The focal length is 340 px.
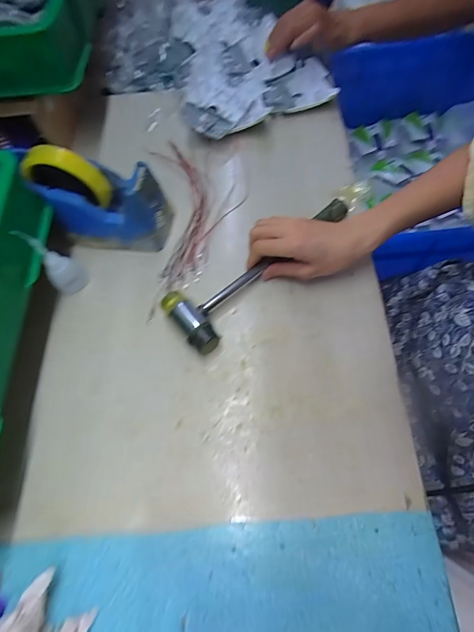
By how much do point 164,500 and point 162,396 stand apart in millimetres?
103

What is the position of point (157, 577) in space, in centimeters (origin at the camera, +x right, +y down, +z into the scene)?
(-7.2, 23.6, 30.7)

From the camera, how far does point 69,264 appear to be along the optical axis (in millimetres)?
406

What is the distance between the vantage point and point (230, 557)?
0.309 m

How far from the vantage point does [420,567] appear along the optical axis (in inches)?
11.57

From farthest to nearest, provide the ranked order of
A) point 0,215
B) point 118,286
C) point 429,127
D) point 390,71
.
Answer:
point 429,127 > point 390,71 > point 118,286 > point 0,215

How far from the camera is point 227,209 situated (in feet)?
1.529

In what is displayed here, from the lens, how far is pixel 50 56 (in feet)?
1.339

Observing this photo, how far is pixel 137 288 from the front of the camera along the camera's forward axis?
43.4 centimetres

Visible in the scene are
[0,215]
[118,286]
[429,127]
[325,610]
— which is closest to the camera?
[325,610]

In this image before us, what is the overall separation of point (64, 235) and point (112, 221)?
0.084 meters

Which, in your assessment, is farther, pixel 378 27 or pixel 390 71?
pixel 390 71

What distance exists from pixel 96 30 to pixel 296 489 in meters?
0.833

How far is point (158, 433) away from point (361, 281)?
0.942 feet

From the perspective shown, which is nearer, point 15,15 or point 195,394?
point 195,394

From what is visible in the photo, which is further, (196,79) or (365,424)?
(196,79)

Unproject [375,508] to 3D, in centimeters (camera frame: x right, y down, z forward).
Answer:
(12.9, 17.9, 31.7)

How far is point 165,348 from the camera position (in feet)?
1.303

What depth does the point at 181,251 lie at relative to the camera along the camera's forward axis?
1.450 feet

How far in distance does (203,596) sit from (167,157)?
0.541m

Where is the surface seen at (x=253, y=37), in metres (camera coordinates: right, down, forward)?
(0.026, -0.445, 0.544)

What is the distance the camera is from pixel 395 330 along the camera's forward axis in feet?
1.646

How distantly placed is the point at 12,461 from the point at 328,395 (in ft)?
1.101
